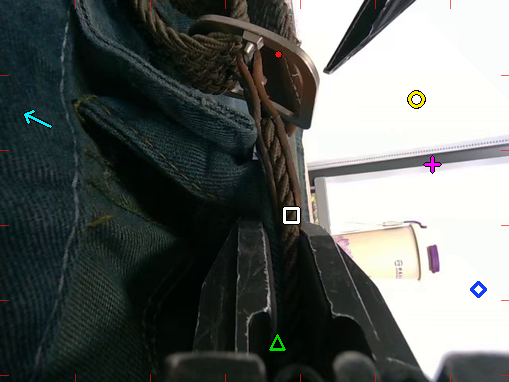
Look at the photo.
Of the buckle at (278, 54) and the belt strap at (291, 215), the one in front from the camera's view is the belt strap.
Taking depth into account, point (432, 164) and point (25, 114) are 853 mm apart.
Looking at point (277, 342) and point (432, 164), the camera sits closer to point (277, 342).
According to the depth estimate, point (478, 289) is 714 mm from the camera.
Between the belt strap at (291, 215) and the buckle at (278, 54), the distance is 58 mm.
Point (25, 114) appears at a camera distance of 64 mm.
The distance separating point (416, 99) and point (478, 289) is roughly 468 mm.
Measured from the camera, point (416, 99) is 772 mm away.
